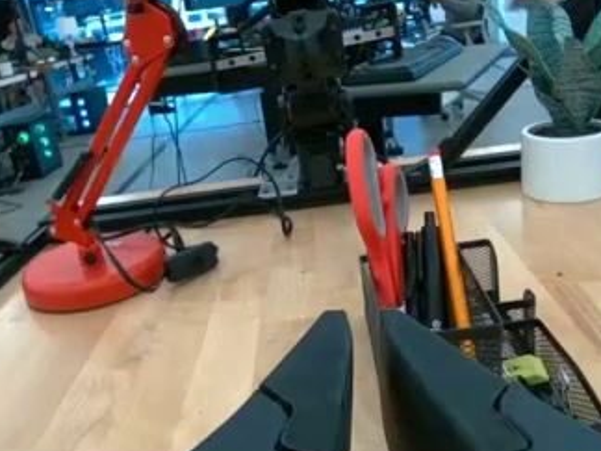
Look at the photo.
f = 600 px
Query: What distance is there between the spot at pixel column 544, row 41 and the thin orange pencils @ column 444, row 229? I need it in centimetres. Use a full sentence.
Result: The distance from the spot at pixel column 544, row 41 to the thin orange pencils @ column 444, row 229 is 42.7 cm.
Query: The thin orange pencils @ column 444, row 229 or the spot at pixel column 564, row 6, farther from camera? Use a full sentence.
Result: From the camera's viewpoint, the farther of the thin orange pencils @ column 444, row 229 and the spot at pixel column 564, row 6 is the spot at pixel column 564, row 6.
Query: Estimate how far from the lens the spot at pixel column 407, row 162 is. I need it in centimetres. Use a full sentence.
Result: The distance between the camera and the spot at pixel column 407, row 162 comes out to 81.2 cm.
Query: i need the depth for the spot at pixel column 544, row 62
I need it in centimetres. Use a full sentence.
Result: Relative to the camera, the spot at pixel column 544, row 62 sits at a depth of 63.5 cm.
